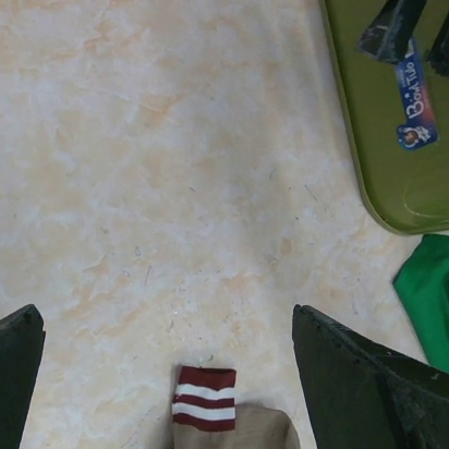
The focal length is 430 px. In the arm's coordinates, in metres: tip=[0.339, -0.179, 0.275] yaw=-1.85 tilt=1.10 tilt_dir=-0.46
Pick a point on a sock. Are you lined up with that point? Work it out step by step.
Sock: at (227, 446)
Where the gripper would land if lowered vertically: (81, 335)
Gap right in the image ≈ 0.140 m
Gap up in the image ≈ -0.104 m
Image right, in the arm's axes = (cos(yaw), sin(yaw)) = (cos(-1.85), sin(-1.85)) = (-0.276, -0.961)
Image up, in the arm's axes = (-sin(yaw), cos(yaw)) = (0.961, -0.276)
Move = gap right × image right + gap up × image up = 0.140 × (-0.276, -0.961) + (-0.104) × (0.961, -0.276) = (-0.139, -0.106) m
New position = tip + move = (0.339, -0.179) + (-0.139, -0.106) = (0.200, -0.285) m
Distance to move = √((-0.139)² + (-0.106)²) = 0.175 m
Lined up (within 0.02 m)? 0.175 ≥ 0.02, so no
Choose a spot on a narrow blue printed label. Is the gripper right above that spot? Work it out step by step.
Narrow blue printed label: at (417, 131)
Where the gripper would land if lowered vertically: (81, 335)
Gap right in the image ≈ 0.340 m
Gap up in the image ≈ 0.217 m
Image right, in the arm's axes = (cos(yaw), sin(yaw)) = (cos(-1.85), sin(-1.85)) = (-0.276, -0.961)
Image up, in the arm's axes = (-sin(yaw), cos(yaw)) = (0.961, -0.276)
Move = gap right × image right + gap up × image up = 0.340 × (-0.276, -0.961) + 0.217 × (0.961, -0.276) = (0.115, -0.387) m
New position = tip + move = (0.339, -0.179) + (0.115, -0.387) = (0.454, -0.566) m
Distance to move = √(0.115² + (-0.387)²) = 0.404 m
Lined up (within 0.02 m)? 0.404 ≥ 0.02, so no
